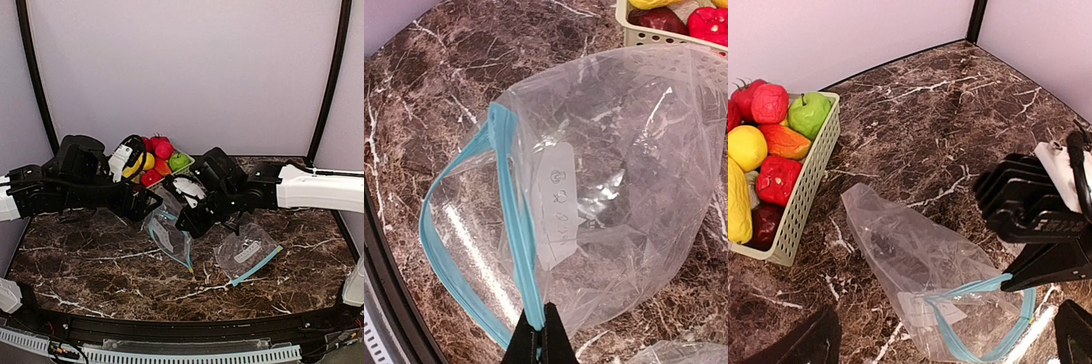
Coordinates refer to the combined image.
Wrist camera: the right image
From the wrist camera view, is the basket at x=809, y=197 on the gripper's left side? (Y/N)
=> Y
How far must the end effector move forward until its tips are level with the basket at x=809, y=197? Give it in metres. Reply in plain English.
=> Along the gripper's pointing direction, the basket at x=809, y=197 lies ahead of the fingertips by 0.257 metres.
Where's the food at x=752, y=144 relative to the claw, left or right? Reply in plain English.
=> From the hand's current position, the food at x=752, y=144 is to the left.
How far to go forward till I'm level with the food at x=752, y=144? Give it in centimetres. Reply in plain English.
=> Only counting the approach direction, the food at x=752, y=144 is forward of the fingertip plane by 22.0 centimetres.
